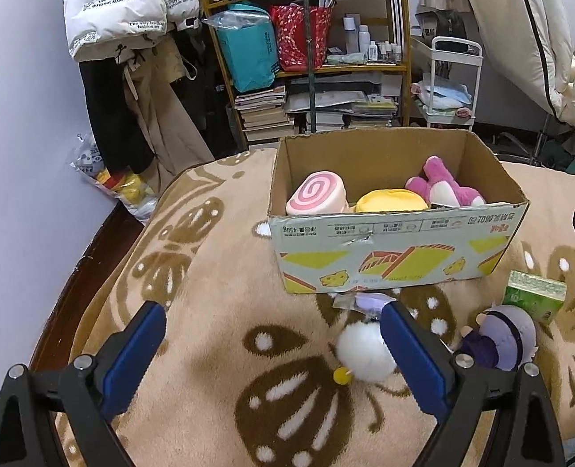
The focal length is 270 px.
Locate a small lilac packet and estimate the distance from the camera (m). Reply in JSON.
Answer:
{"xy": [366, 303], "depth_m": 0.238}

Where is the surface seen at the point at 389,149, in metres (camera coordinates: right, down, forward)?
(0.124, -0.101, 0.304)

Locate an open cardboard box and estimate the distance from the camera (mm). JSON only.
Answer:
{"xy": [397, 244], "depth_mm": 217}

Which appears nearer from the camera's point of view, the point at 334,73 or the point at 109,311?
the point at 109,311

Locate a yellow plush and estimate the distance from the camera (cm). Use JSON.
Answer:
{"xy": [390, 202], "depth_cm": 29.4}

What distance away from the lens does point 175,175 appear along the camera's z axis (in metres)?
1.059

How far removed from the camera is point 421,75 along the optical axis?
0.836 meters

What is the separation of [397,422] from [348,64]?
3.348 feet

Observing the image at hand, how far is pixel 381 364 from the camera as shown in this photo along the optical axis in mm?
197

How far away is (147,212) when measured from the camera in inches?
41.65

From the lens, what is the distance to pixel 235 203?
0.413 metres

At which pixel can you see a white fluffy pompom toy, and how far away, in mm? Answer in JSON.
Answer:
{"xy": [361, 352], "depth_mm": 206}

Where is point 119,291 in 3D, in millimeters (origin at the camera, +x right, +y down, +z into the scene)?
(-246, 87, 342)

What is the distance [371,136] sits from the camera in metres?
0.296

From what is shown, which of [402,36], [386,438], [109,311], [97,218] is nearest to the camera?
[386,438]

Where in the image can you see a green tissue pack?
[536,295]

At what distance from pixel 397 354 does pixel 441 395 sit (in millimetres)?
34

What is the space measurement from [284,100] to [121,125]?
59.8 centimetres

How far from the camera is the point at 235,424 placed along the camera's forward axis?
20.5cm

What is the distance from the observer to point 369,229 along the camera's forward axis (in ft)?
0.670

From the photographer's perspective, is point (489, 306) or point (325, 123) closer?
point (489, 306)

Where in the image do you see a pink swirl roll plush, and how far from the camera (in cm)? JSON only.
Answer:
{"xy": [315, 195], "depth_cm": 29.7}
